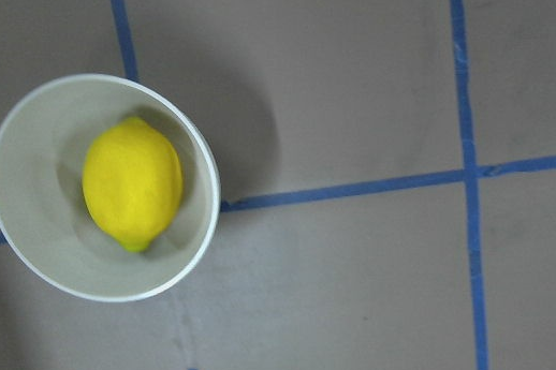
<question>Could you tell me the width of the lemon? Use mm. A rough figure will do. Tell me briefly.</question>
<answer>Close to 73 millimeters.</answer>
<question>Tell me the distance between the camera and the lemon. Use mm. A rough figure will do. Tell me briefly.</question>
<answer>336 millimeters or so.</answer>
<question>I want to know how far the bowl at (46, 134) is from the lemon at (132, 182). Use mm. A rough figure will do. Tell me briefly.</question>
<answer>It comes to 69 millimeters.</answer>
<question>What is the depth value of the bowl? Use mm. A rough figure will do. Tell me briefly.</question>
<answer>The camera is 340 millimeters from the bowl.</answer>
